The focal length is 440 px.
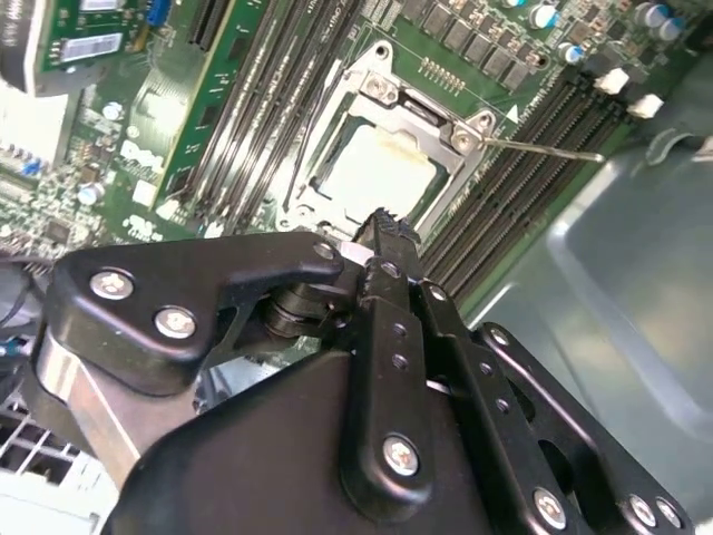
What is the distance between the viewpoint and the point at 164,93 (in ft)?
0.642

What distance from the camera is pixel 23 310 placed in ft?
0.827

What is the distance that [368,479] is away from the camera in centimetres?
5.7

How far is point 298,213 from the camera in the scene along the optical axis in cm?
22.1

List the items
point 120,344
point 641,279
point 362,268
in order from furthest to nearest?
1. point 641,279
2. point 362,268
3. point 120,344

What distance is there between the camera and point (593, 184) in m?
0.216

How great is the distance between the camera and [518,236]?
23.0 centimetres

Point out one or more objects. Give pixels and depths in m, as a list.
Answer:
- thin metal locking lever (546, 148): 0.205 m

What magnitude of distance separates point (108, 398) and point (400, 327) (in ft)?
0.180

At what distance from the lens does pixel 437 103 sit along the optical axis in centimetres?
19.6

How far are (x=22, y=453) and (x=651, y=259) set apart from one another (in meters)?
0.313

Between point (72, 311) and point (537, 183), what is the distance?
20.6cm

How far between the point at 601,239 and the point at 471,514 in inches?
6.77

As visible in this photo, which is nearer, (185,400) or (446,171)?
(185,400)

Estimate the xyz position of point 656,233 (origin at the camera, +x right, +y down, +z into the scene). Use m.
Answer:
(0.121, -0.013, 0.175)

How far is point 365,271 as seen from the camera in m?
0.121

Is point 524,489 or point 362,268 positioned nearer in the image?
point 524,489

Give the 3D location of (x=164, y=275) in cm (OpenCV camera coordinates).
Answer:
(-3.3, 0.2, 7.7)
